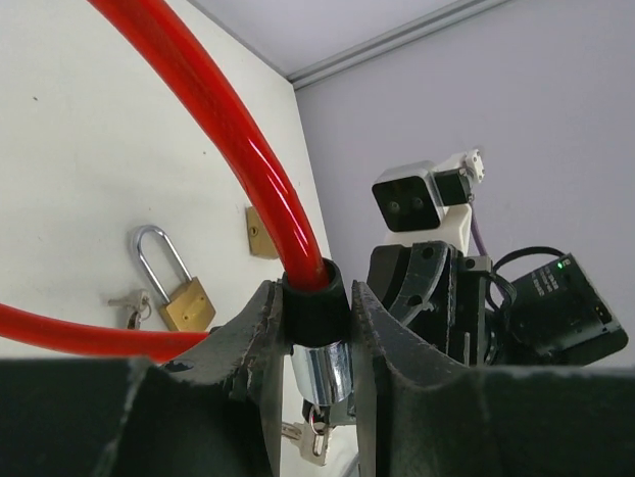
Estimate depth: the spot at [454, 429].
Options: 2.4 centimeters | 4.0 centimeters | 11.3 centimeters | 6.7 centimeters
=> 4.0 centimeters
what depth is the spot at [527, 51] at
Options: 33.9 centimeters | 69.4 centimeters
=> 69.4 centimeters
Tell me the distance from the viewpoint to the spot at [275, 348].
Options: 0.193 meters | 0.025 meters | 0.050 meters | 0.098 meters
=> 0.098 meters
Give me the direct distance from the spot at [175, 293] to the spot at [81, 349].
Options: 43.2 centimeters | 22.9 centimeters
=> 22.9 centimeters
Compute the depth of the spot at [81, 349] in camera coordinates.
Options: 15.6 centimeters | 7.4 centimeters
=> 15.6 centimeters
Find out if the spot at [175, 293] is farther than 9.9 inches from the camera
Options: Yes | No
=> Yes
